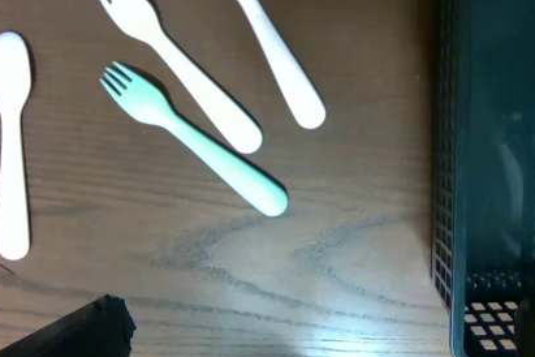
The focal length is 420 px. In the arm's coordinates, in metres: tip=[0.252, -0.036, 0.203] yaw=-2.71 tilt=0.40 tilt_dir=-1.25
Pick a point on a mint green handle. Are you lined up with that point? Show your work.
Mint green handle: at (264, 194)
Where the gripper would land: (303, 199)
Gap right in the picture ≈ -0.028 m
Gap up in the picture ≈ 0.004 m
Picture right, in the arm's axes = (cos(yaw), sin(yaw)) = (cos(-2.71), sin(-2.71)) = (-0.908, -0.418)
Picture up, in the arm's axes = (-sin(yaw), cos(yaw)) = (0.418, -0.908)
Move = gap right * picture right + gap up * picture up = -0.028 * (-0.908, -0.418) + 0.004 * (0.418, -0.908) = (0.027, 0.008) m
New position = tip + move = (0.252, -0.036) + (0.027, 0.008) = (0.279, -0.028) m
Distance to move = sqrt(0.027^2 + 0.008^2) = 0.028 m
Lined up (within 0.02 m)? 0.028 >= 0.02, so no
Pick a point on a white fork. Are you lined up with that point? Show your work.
White fork: at (130, 12)
Where the gripper would land: (303, 199)
Gap right in the picture ≈ -0.120 m
Gap up in the picture ≈ 0.130 m
Picture right, in the arm's axes = (cos(yaw), sin(yaw)) = (cos(-2.71), sin(-2.71)) = (-0.908, -0.418)
Picture up, in the arm's axes = (-sin(yaw), cos(yaw)) = (0.418, -0.908)
Move = gap right * picture right + gap up * picture up = -0.120 * (-0.908, -0.418) + 0.130 * (0.418, -0.908) = (0.163, -0.068) m
New position = tip + move = (0.252, -0.036) + (0.163, -0.068) = (0.415, -0.104) m
Distance to move = sqrt(0.163^2 + (-0.068)^2) = 0.177 m
Lined up (within 0.02 m)? 0.177 >= 0.02, so no
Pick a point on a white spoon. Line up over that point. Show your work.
White spoon: at (7, 67)
Where the gripper would land: (303, 199)
Gap right in the picture ≈ -0.207 m
Gap up in the picture ≈ 0.092 m
Picture right, in the arm's axes = (cos(yaw), sin(yaw)) = (cos(-2.71), sin(-2.71)) = (-0.908, -0.418)
Picture up, in the arm's axes = (-sin(yaw), cos(yaw)) = (0.418, -0.908)
Move = gap right * picture right + gap up * picture up = -0.207 * (-0.908, -0.418) + 0.092 * (0.418, -0.908) = (0.226, 0.003) m
New position = tip + move = (0.252, -0.036) + (0.226, 0.003) = (0.478, -0.033) m
Distance to move = sqrt(0.226^2 + 0.003^2) = 0.226 m
Lined up to begin with (within 0.02 m)? 0.226 >= 0.02, so no
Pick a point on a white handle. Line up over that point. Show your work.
White handle: at (224, 111)
Where the gripper would land: (303, 199)
Gap right in the picture ≈ -0.056 m
Gap up in the picture ≈ 0.062 m
Picture right, in the arm's axes = (cos(yaw), sin(yaw)) = (cos(-2.71), sin(-2.71)) = (-0.908, -0.418)
Picture up, in the arm's axes = (-sin(yaw), cos(yaw)) = (0.418, -0.908)
Move = gap right * picture right + gap up * picture up = -0.056 * (-0.908, -0.418) + 0.062 * (0.418, -0.908) = (0.077, -0.033) m
New position = tip + move = (0.252, -0.036) + (0.077, -0.033) = (0.329, -0.069) m
Distance to move = sqrt(0.077^2 + (-0.033)^2) = 0.084 m
Lined up to begin with (within 0.02 m)? 0.084 >= 0.02, so no
